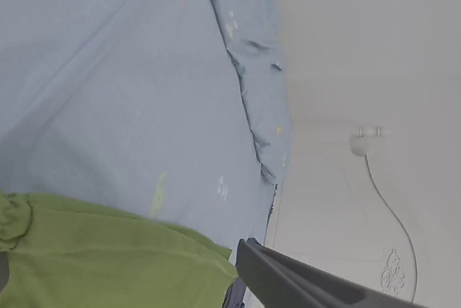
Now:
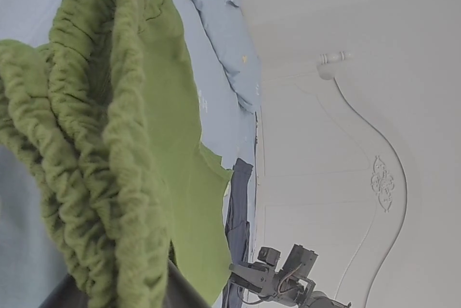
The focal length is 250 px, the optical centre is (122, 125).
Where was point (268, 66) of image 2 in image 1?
[299, 129]
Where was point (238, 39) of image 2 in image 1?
[275, 108]
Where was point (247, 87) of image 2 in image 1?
[274, 158]
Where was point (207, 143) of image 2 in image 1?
[217, 236]
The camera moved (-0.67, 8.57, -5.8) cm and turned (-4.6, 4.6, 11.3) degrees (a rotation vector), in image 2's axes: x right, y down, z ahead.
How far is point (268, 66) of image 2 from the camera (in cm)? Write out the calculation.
In image 1: (299, 129)
Lens distortion: too large to triangulate
Depth by eye ≈ 129.0 cm
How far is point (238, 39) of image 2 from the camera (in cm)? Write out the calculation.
In image 1: (275, 108)
Lens distortion: too large to triangulate
Depth by eye ≈ 66.5 cm
